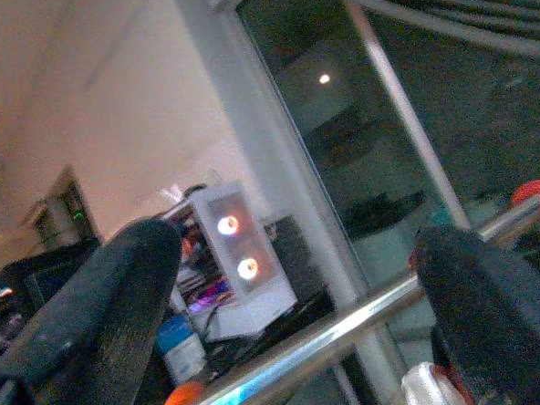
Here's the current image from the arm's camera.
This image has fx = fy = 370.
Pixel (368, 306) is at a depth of 21.5 cm.
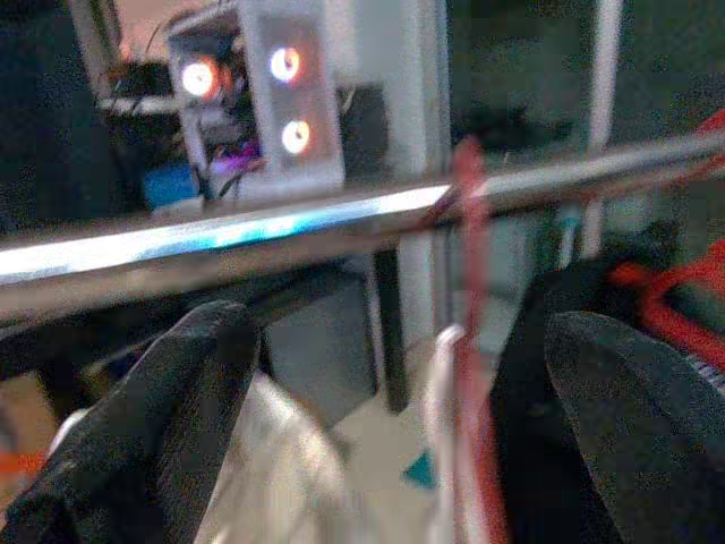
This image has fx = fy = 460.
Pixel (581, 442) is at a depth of 9.1 cm.
